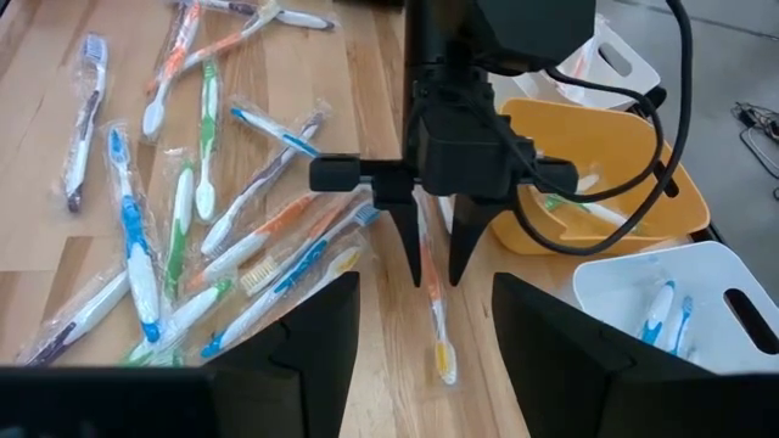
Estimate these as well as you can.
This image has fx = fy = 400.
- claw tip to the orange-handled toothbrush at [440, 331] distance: 8.6 in
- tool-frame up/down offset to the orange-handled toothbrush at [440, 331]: down: 5.4 in
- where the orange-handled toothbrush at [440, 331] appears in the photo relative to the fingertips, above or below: below
